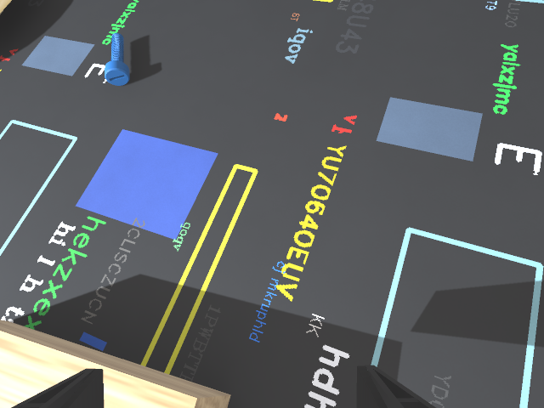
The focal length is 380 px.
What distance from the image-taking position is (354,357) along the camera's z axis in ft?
0.53

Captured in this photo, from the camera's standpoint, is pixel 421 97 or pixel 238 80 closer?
pixel 421 97

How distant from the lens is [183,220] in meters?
0.20

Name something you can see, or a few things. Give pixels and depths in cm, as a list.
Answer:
- bolt [116, 66]: 24.3 cm

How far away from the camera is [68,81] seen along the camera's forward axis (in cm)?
26.6

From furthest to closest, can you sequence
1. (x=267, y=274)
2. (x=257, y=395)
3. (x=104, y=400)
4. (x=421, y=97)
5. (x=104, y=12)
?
(x=104, y=12)
(x=421, y=97)
(x=267, y=274)
(x=257, y=395)
(x=104, y=400)

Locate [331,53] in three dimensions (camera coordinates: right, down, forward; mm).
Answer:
(37, -94, 238)

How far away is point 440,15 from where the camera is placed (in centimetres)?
23.7

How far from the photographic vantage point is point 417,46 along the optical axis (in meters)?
0.23

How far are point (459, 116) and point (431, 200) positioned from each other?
54 mm

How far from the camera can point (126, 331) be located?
18.3cm

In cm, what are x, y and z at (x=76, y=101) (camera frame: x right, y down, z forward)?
(-13.1, -6.9, 25.6)

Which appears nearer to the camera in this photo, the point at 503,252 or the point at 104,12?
the point at 503,252

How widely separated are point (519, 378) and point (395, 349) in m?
0.05

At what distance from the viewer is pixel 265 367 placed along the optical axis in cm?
16.6

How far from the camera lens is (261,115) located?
0.23 m

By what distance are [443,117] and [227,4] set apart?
0.565 ft
